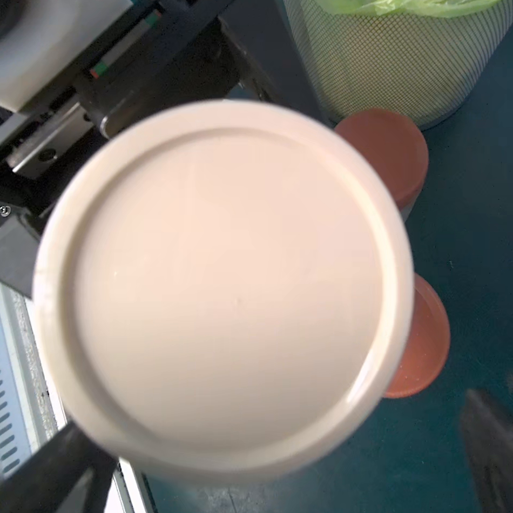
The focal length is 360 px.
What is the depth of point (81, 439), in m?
0.079
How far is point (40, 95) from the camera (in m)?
0.113
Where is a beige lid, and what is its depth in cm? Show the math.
Location: (223, 274)
Edges: (34, 280), (412, 302)
Size in the image = √((412 − 34)² + (302 − 280)²) = 379 px
Real size ≈ 7.3 cm
Distance = focal length × real size ÷ size in the image = 360 × 7.3 ÷ 379 = 6.9 cm
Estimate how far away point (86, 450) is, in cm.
8.0
